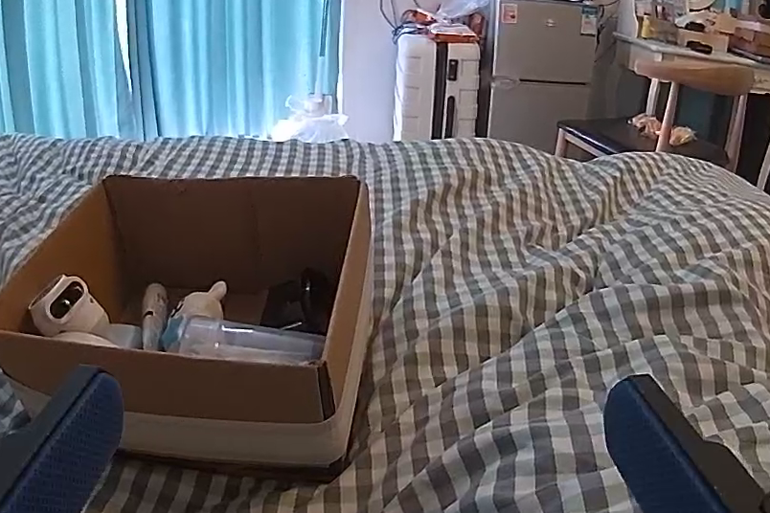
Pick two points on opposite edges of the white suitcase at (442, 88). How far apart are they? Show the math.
Real span: about 29.2 cm
Edges: (395, 86), (477, 90)
Apparent span = sqrt((477 - 395)^2 + (90 - 86)^2) = 82 px
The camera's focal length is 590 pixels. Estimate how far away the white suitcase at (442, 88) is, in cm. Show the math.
Distance from the camera = focal length * real span / apparent span = 590 * 29.2 / 82 = 210.1 cm
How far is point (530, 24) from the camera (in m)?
2.00
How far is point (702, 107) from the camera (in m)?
2.26
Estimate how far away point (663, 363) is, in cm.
30.0
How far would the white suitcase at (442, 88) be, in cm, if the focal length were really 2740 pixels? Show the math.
Distance from the camera = focal length * real span / apparent span = 2740 * 29.2 / 82 = 975.7 cm
